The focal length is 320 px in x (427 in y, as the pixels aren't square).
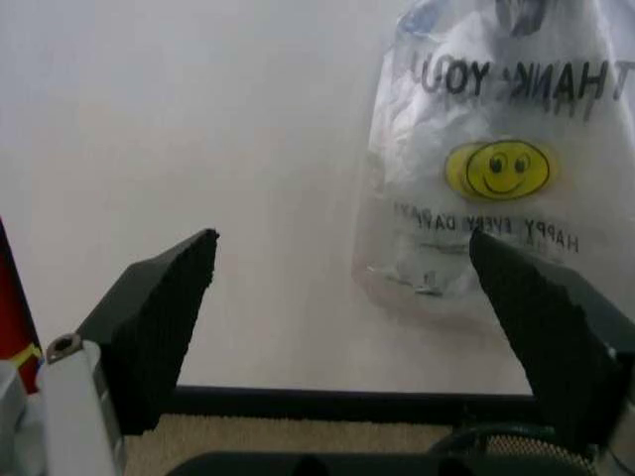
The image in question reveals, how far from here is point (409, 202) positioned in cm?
43.2

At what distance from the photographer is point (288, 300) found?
54.3 centimetres

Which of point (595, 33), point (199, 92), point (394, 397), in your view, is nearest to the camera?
point (595, 33)

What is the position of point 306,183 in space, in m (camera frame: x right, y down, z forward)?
(-0.018, -0.062, 0.487)

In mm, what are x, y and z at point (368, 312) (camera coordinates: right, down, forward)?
(84, 92, 543)

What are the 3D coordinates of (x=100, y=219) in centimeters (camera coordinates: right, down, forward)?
(-35.0, -2.4, 51.5)

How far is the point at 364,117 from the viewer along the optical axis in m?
0.46

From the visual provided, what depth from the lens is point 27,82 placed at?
460 mm

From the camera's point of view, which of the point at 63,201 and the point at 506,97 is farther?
the point at 63,201

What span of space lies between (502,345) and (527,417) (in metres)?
0.13

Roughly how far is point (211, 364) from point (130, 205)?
24.7 cm

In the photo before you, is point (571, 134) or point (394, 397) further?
point (394, 397)

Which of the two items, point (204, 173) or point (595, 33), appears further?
point (204, 173)

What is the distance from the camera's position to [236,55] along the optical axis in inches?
17.35

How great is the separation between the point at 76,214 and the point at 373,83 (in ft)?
1.60

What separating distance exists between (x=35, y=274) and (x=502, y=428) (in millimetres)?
848

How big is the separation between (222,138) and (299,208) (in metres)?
0.14

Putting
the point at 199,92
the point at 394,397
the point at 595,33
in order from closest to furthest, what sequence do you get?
the point at 595,33 → the point at 199,92 → the point at 394,397

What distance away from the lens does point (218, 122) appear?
466mm

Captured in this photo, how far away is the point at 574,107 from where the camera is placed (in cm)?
38.1

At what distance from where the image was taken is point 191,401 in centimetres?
60.3

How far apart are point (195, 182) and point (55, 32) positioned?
0.775ft

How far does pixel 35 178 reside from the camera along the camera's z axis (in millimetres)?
501
